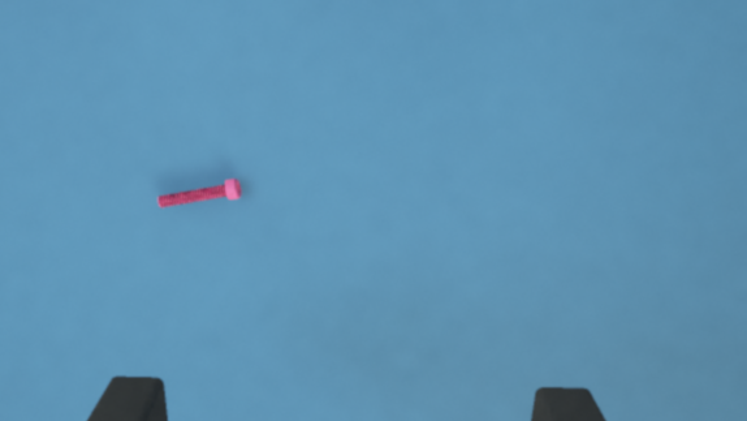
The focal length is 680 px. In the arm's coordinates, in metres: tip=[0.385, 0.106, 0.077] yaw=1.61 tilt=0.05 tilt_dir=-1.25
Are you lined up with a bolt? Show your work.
Bolt: at (202, 194)
Going straight down, the gripper lands at: (360, 291)
Offset right in the picture ≈ -0.038 m
Offset up in the picture ≈ 0.025 m
Picture right, in the arm's axes = (cos(yaw), sin(yaw)) = (cos(1.61), sin(1.61)) = (-0.039, 0.999)
Picture up, in the arm's axes = (-sin(yaw), cos(yaw)) = (-0.999, -0.039)
Move = offset right · picture right + offset up · picture up = -0.038 · (-0.039, 0.999) + 0.025 · (-0.999, -0.039) = (-0.023, -0.039) m
New position = tip + move = (0.385, 0.106) + (-0.023, -0.039) = (0.362, 0.067) m
Length of the move = √((-0.023)² + (-0.039)²) = 0.045 m
Lined up (within 0.02 m)? 0.045 ≥ 0.02, so no
